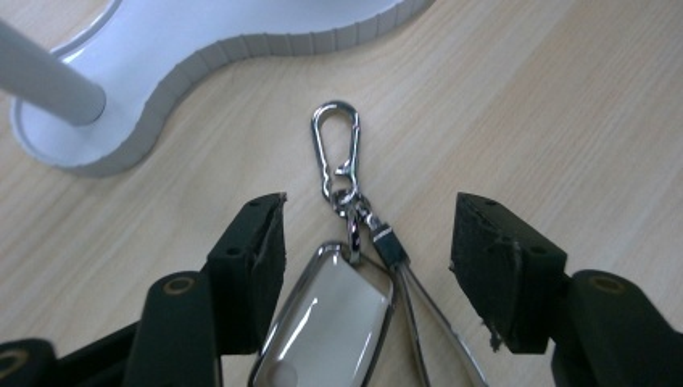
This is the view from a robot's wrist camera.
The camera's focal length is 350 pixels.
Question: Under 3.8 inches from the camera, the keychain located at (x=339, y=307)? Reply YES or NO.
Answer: NO.

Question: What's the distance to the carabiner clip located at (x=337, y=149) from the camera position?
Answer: 15.5 centimeters or so.

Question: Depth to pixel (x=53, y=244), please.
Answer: The camera is 15.0 centimeters from pixel (x=53, y=244).

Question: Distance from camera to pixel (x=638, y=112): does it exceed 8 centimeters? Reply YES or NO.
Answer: YES.

